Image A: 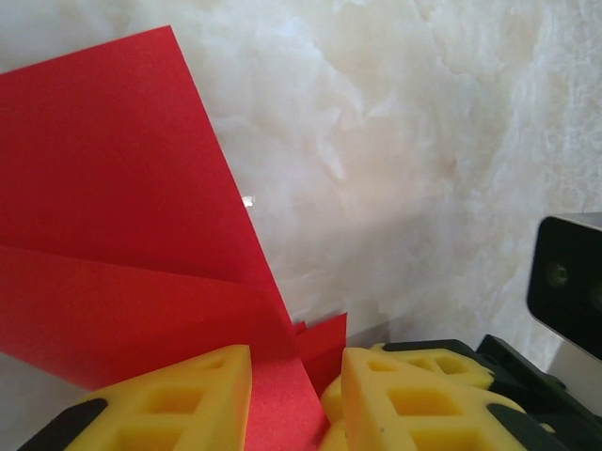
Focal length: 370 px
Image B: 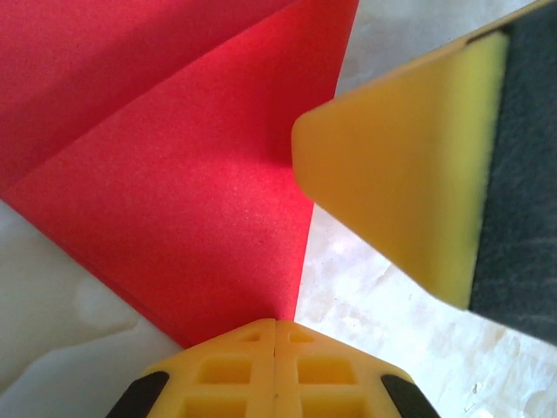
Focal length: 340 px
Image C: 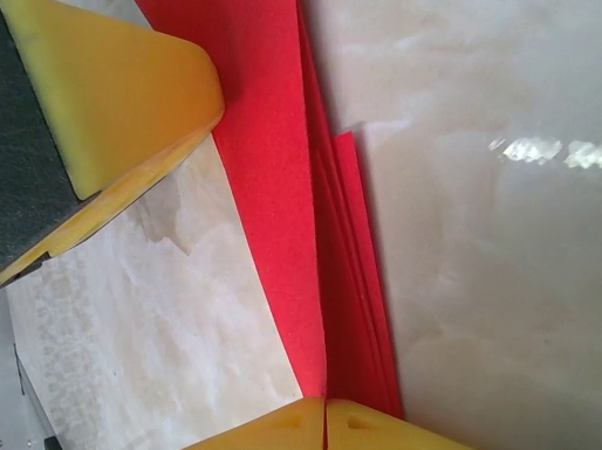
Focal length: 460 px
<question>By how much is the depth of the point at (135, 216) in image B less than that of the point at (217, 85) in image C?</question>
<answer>34 mm</answer>
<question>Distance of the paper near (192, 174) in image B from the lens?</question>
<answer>77 mm</answer>
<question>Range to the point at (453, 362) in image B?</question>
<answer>160 mm</answer>
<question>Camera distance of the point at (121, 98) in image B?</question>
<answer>67 mm</answer>
